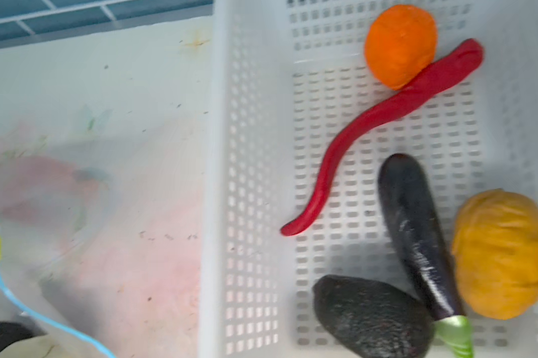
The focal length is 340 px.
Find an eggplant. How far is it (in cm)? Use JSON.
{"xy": [416, 236], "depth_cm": 25.3}
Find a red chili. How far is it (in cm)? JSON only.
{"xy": [384, 110], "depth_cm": 31.0}
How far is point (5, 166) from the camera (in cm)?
40.3
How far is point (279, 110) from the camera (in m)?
0.328
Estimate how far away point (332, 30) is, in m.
0.331
